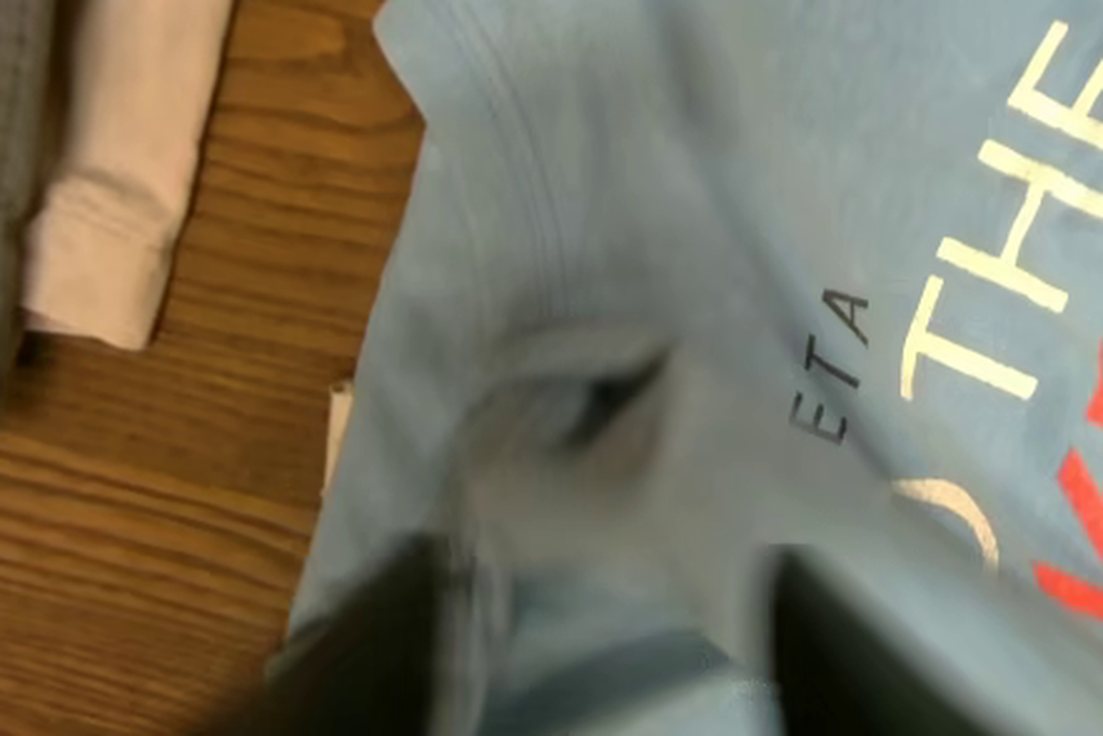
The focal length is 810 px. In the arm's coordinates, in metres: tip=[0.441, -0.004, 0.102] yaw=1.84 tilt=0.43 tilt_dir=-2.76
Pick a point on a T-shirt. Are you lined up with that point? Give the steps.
T-shirt: at (917, 116)
Spot straight below the gripper: (630, 422)
Offset right in the image ≈ 0.066 m
Offset up in the image ≈ 0.071 m
Image right, in the arm's axes = (cos(yaw), sin(yaw)) = (cos(1.84), sin(1.84)) = (-0.266, 0.964)
Image up, in the arm's axes = (-sin(yaw), cos(yaw)) = (-0.964, -0.266)
Move = offset right · image right + offset up · image up = 0.066 · (-0.266, 0.964) + 0.071 · (-0.964, -0.266) = (-0.086, 0.045) m
Target = tip + move = (0.441, -0.004) + (-0.086, 0.045) = (0.355, 0.041) m
Length of the move = √((-0.086)² + 0.045²) = 0.097 m
Lined up (within 0.02 m)? 0.097 ≥ 0.02, so no
